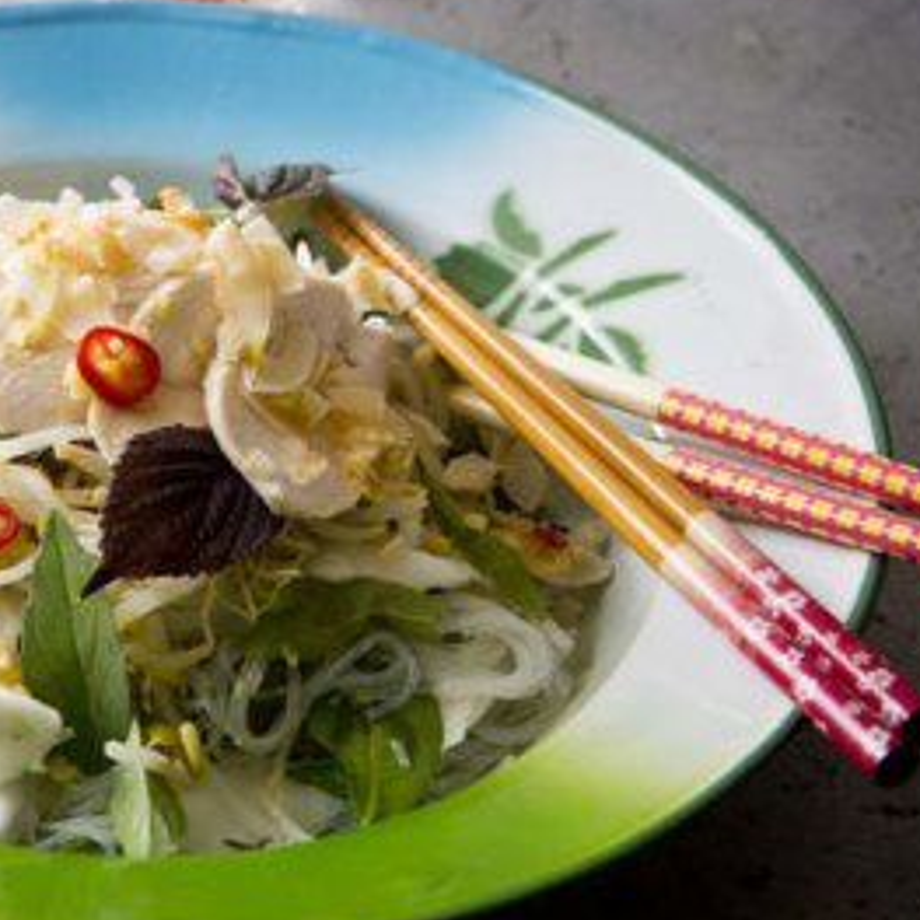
the noodle salad at (124, 543) camera depth (cm): 58.4
measured depth of the pair of chopsticks at (662, 519) (cm): 60.1
